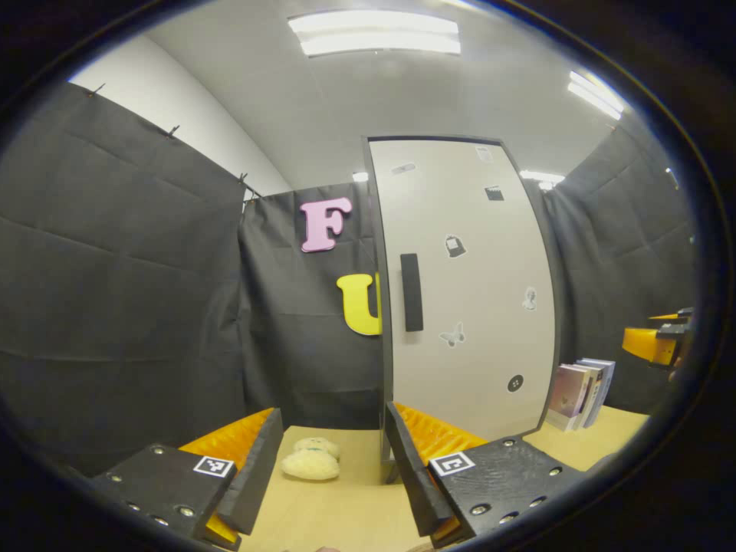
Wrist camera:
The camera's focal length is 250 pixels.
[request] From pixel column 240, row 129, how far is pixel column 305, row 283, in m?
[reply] 2.14 metres.
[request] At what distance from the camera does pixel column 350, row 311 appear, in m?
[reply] 1.09 metres.
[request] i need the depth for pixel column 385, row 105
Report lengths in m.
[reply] 1.86 metres.
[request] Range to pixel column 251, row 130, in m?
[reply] 1.99 metres.
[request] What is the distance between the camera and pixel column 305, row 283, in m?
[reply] 1.15 metres.
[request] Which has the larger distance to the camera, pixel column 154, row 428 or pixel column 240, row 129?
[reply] Pixel column 240, row 129.
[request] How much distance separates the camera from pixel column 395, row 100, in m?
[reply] 1.79 metres.
